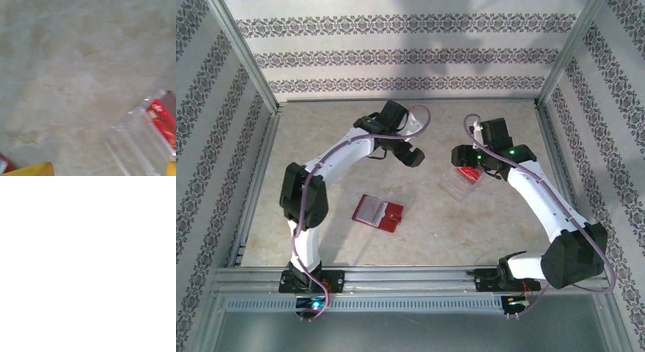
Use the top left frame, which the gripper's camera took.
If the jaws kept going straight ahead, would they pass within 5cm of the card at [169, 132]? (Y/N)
N
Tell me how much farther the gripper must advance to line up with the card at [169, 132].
It's 10.0cm.
